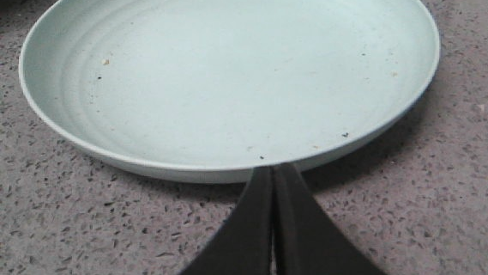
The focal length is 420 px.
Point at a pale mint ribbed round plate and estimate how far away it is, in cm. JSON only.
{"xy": [231, 58], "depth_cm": 23.3}
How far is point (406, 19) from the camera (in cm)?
23.4
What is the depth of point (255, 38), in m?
0.25
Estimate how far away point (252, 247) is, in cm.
7.5
